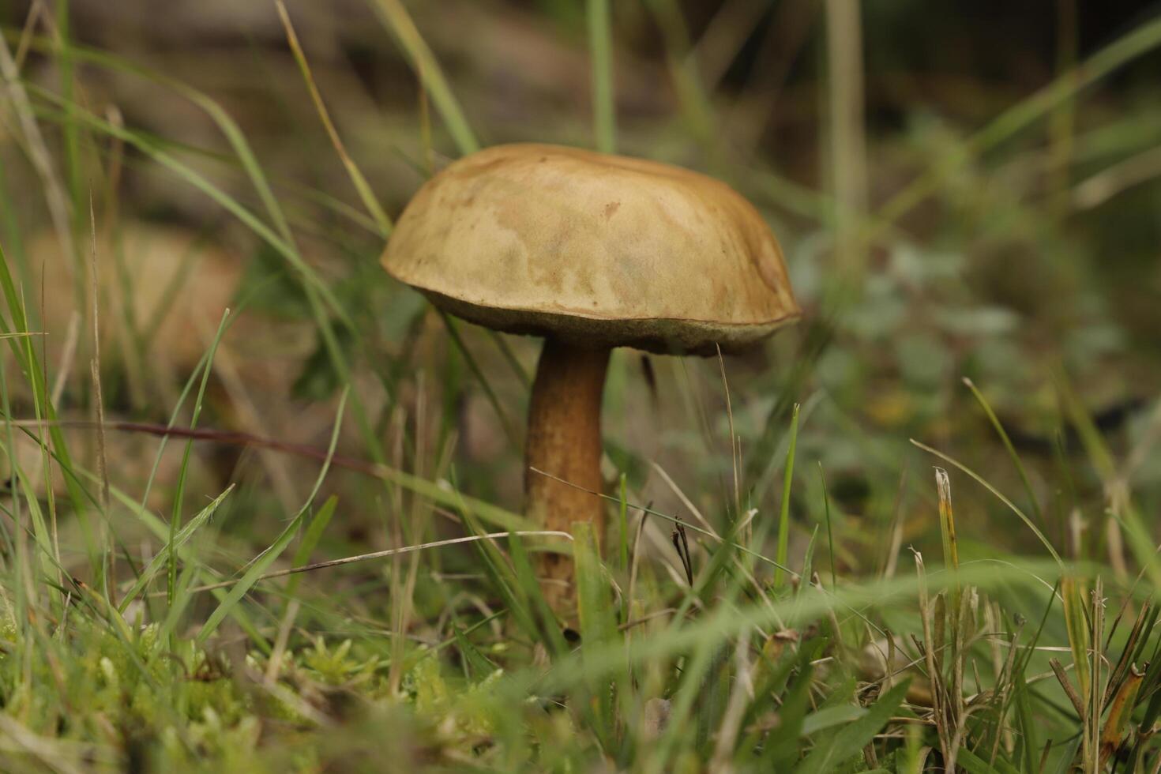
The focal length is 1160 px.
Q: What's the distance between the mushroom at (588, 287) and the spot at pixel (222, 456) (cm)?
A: 17.2cm.
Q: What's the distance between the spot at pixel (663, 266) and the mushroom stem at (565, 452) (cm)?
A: 5.6cm.
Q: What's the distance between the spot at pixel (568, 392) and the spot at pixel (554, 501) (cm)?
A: 2.3cm.
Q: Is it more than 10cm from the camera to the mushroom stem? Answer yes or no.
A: Yes.
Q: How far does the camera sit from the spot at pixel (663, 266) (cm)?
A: 20.1cm.
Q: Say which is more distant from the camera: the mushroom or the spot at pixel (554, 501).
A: The spot at pixel (554, 501).
